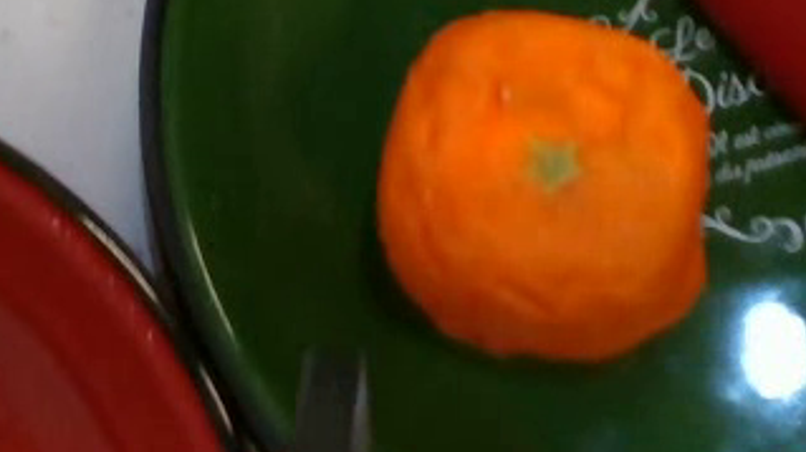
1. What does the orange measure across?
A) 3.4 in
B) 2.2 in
B
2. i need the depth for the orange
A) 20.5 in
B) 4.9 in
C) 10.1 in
C
